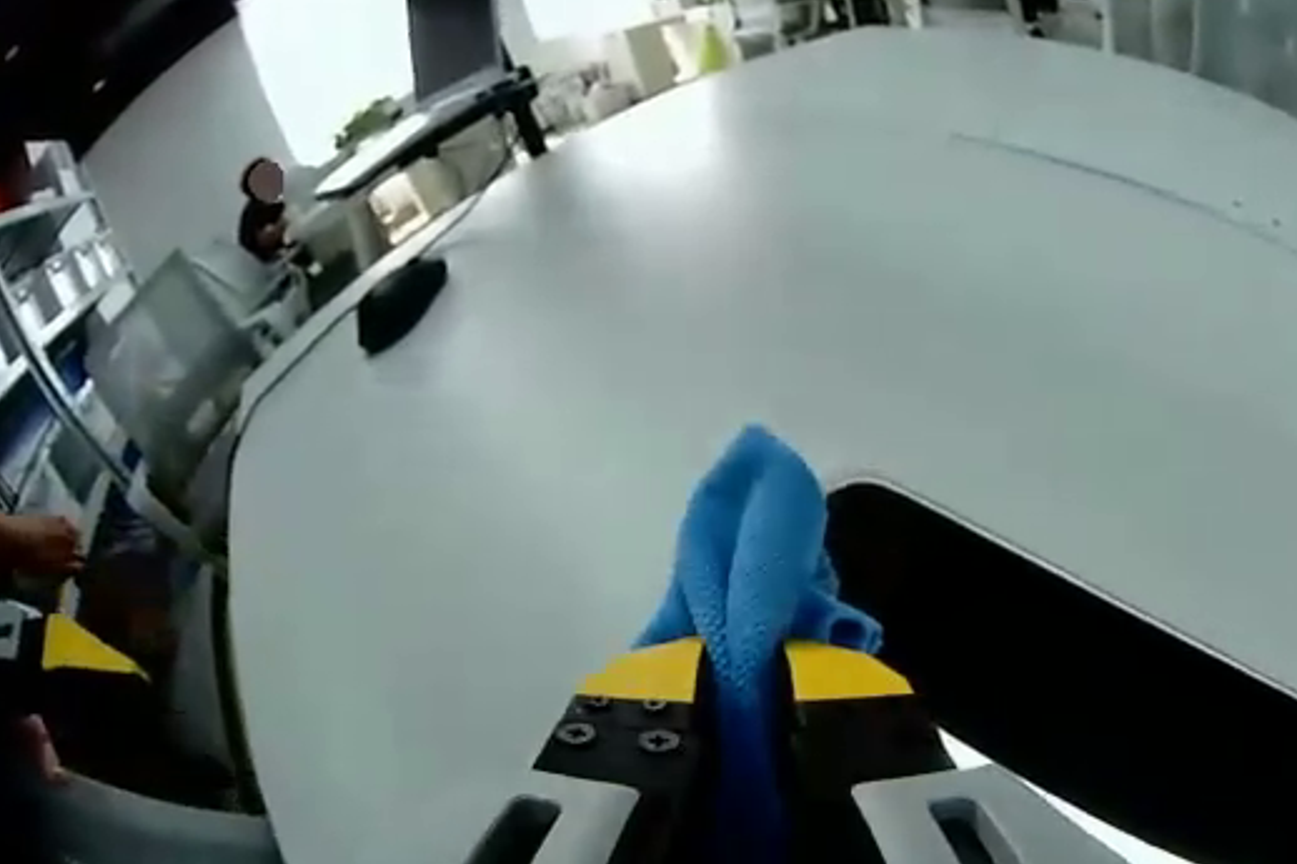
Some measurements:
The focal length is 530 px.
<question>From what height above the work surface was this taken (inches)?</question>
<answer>5.5 inches</answer>
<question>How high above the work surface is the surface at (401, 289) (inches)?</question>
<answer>0.9 inches</answer>
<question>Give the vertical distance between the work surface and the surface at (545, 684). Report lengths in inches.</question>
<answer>0.0 inches</answer>
